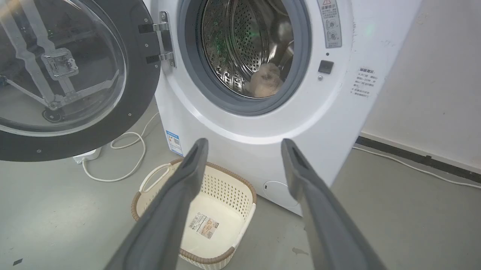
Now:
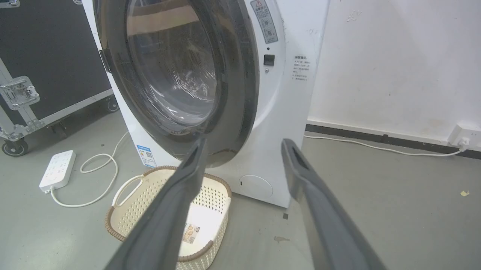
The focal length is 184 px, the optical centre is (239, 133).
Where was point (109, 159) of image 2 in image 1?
[138, 139]
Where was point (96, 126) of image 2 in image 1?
hidden
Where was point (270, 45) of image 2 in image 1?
[330, 51]
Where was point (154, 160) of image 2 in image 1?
[180, 148]
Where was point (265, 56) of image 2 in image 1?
[322, 62]
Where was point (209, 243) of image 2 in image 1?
[230, 249]
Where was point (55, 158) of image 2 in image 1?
hidden
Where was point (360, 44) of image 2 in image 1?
[422, 52]
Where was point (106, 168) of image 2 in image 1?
[135, 147]
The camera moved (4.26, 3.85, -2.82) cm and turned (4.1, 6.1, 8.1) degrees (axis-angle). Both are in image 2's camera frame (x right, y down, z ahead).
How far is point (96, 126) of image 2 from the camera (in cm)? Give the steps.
In image 1: hidden, so can't triangulate
Depth by eye ~ 113.8 cm
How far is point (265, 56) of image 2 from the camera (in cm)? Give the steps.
In image 1: (322, 62)
Lens distortion: small
With the camera's turn undone = (322, 62) rotated by (-4.1, -6.1, -8.1) degrees = (289, 70)
Parallax in x = 289 - 265 = 24 px
Pixels from centre = 289 - 239 = 50 px
Depth = (focal length * move right - pixels from centre * move ahead) / parallax = (184 * 4.26 - 50 * (-2.82)) / 24 = (783.84 - (-141)) / 24 = 924.84 / 24 = 38.5 cm
